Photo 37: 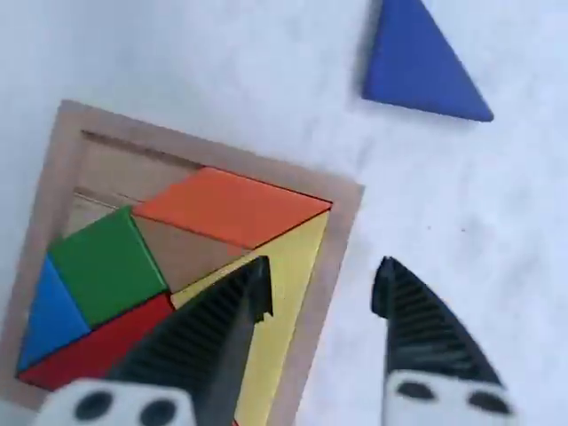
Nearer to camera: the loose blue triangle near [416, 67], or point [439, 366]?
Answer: Point [439, 366]
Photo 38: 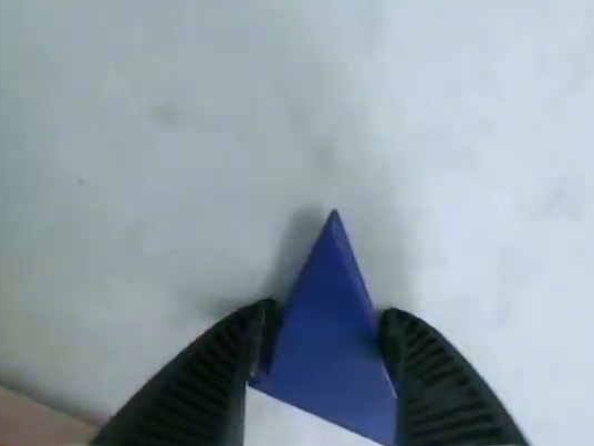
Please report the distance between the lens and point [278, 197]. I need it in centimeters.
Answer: Approximately 10.6 cm
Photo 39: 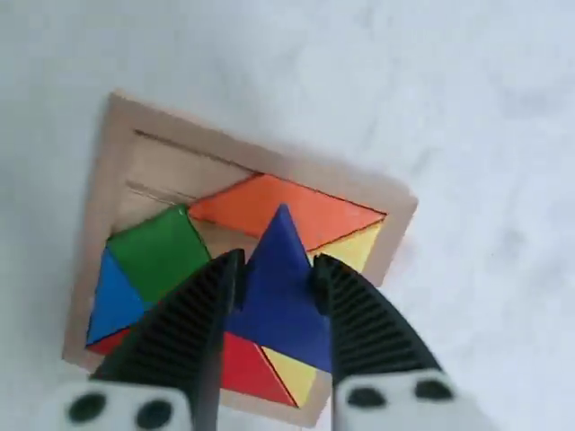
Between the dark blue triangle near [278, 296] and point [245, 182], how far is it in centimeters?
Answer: Approximately 4.4 cm
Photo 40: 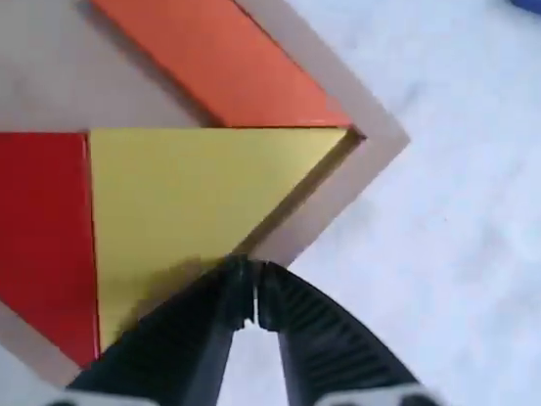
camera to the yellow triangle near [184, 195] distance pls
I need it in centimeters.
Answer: Approximately 11.8 cm
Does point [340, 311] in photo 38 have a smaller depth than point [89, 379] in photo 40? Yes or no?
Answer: No
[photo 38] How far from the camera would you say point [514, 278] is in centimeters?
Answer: Approximately 10.9 cm
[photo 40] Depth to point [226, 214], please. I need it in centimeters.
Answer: Approximately 11.9 cm
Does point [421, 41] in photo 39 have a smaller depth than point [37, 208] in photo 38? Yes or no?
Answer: No
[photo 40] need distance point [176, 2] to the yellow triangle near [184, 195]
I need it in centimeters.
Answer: Approximately 4.9 cm
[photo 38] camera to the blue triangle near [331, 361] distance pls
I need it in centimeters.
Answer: Approximately 11.4 cm
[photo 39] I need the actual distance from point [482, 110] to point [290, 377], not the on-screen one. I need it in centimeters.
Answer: Approximately 13.1 cm
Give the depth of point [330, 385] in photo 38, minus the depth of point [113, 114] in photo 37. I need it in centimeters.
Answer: -3.2 cm
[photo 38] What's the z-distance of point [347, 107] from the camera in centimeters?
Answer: Approximately 10.0 cm
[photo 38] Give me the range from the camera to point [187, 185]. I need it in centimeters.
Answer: Approximately 10.7 cm
